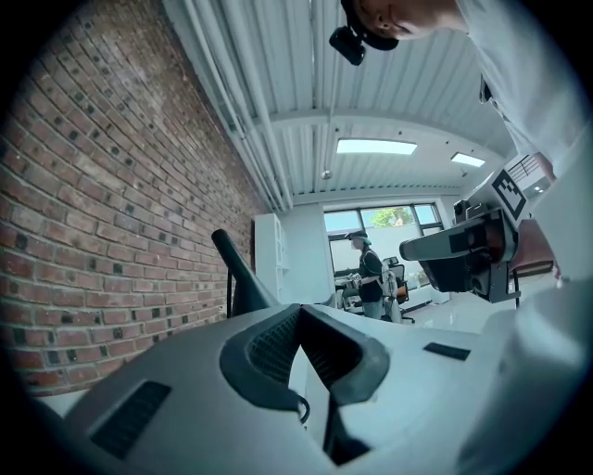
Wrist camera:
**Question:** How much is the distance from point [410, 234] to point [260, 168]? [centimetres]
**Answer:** 379.9 centimetres

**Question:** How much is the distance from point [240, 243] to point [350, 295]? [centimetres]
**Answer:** 232.7 centimetres

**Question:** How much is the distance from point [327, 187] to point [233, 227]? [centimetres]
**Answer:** 237.7 centimetres

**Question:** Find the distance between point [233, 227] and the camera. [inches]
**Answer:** 50.7 inches

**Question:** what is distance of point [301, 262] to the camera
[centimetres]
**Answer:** 282.4 centimetres

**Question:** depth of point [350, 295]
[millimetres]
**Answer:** 2577 millimetres

